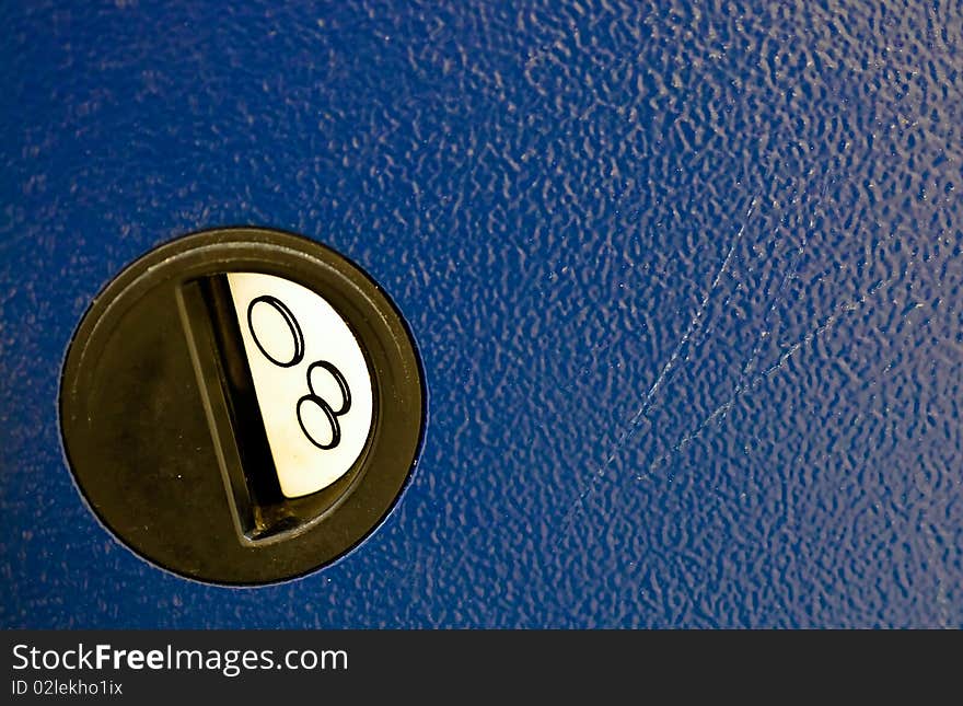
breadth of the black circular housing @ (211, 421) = 54 mm
